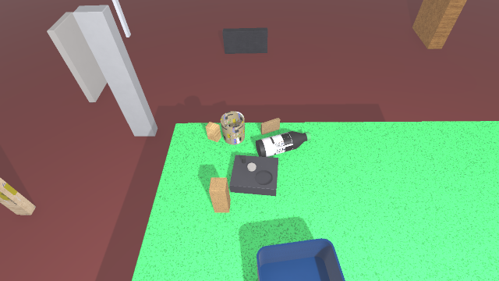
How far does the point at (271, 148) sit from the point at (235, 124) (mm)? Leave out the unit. 176
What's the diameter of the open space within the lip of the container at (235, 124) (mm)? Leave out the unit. 69
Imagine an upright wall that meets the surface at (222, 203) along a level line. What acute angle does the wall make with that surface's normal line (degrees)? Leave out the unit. 90
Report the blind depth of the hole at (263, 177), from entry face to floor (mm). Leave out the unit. 11
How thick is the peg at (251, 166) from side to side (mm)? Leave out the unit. 26
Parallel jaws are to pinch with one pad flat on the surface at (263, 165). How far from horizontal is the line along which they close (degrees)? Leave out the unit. 90
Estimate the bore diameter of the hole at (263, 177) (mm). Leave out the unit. 52
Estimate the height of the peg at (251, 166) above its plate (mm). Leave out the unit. 7
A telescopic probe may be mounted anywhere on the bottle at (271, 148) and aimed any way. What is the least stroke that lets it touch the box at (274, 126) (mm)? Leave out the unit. 50
